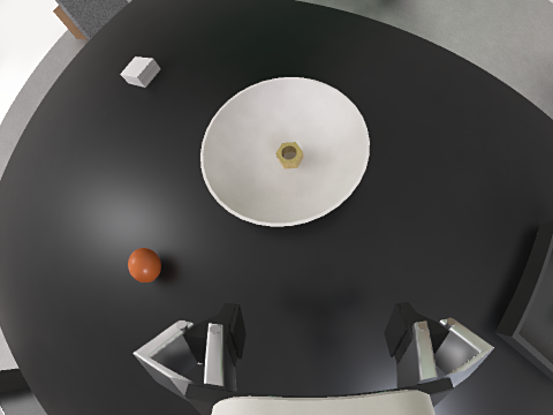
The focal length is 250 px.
(1) Give the 3D distance separating the bowl located at x=256, y=141 and the spot at pixel x=373, y=220. Use a full sentence.
Solution: From the bowl located at x=256, y=141 to the spot at pixel x=373, y=220 it is 161 millimetres.
(2) How far does the bowl located at x=256, y=141 lie from the point of view of this shot? Use a full sentence.
Solution: In this image, the depth of the bowl located at x=256, y=141 is roughly 293 millimetres.
(3) Tell me if the nut located at x=289, y=149 is nearer to the camera than 700 millimetres.
Solution: Yes
(4) Does the camera see the ball located at x=144, y=265 at a greater distance than the block located at x=141, y=72?
Solution: No
(5) What's the range from the camera to the tray located at x=548, y=304? Use a full sentence.
Solution: The tray located at x=548, y=304 has a depth from the camera of 170 millimetres.
(6) If I'm looking through this camera, how far away is the spot at pixel x=360, y=241? Use a full sentence.
Solution: The camera is separated from the spot at pixel x=360, y=241 by 247 millimetres.
(7) Distance, the nut located at x=289, y=149 to the spot at pixel x=377, y=144? Use a full sentence.
Solution: The Euclidean distance from the nut located at x=289, y=149 to the spot at pixel x=377, y=144 measures 102 millimetres.
